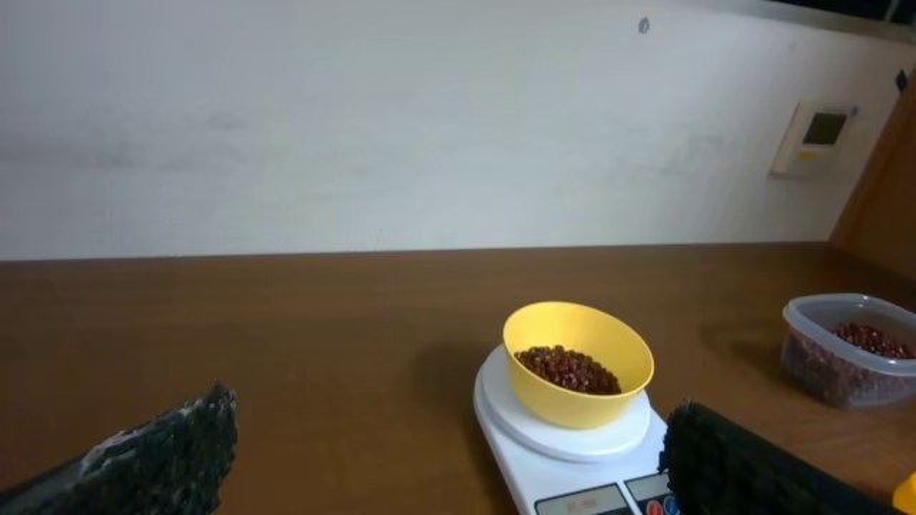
the bowl @ (567, 324) approach depth from the gripper tips (mm) ... 284
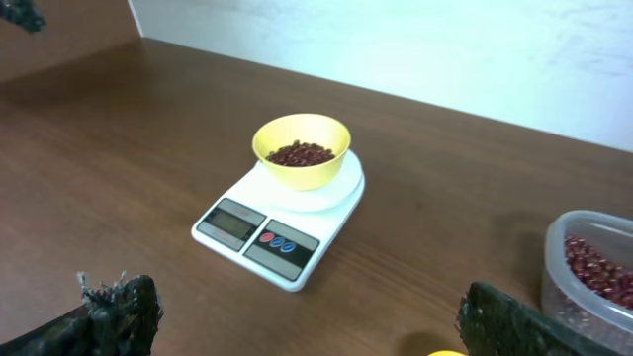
the bowl @ (317, 129) approach depth from the gripper tips (mm) ... 357
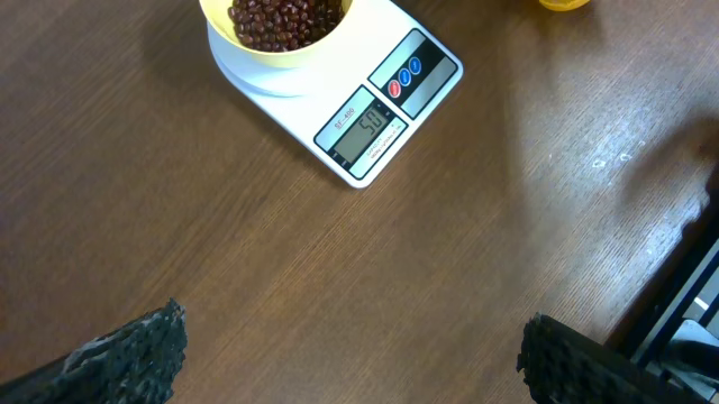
the bowl @ (298, 57) approach depth from the gripper tips (mm) ... 225
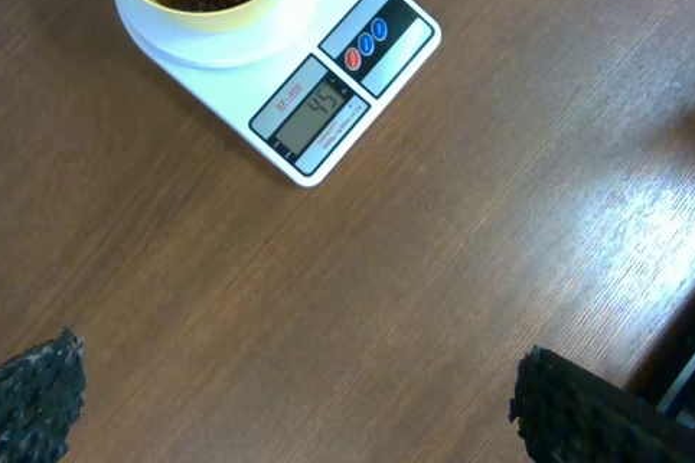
the scale @ (299, 75) approach depth from the gripper tips (mm) ... 255
